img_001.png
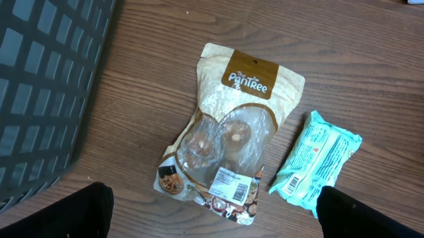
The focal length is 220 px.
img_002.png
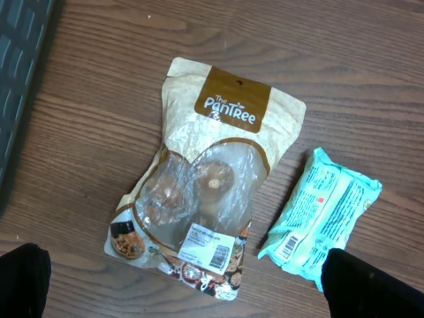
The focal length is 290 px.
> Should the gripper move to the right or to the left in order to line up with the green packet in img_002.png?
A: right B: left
A
